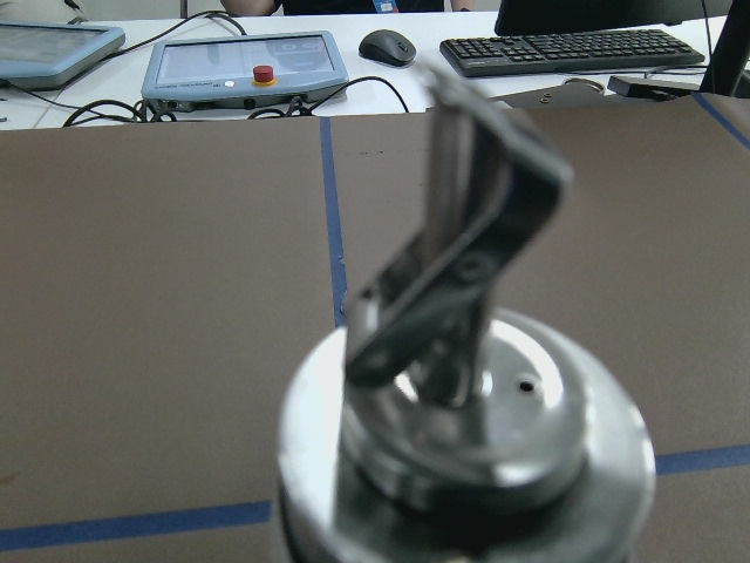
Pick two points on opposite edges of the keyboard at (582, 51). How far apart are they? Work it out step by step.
Physical size ≈ 43.8 cm
Edge pixels: (447, 58), (688, 46)
Size in the image = √((688 − 447)² + (58 − 46)²) = 241 px
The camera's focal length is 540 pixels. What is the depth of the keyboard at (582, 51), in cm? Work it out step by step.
Distance = focal length × physical size / size in the image = 540 × 43.8 / 241 = 98.1 cm
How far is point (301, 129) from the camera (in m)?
0.527
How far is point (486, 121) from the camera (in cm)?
11.0
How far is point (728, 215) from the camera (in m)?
0.430
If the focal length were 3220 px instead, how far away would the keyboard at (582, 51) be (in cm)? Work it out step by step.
Distance = focal length × physical size / size in the image = 3220 × 43.8 / 241 = 585.2 cm
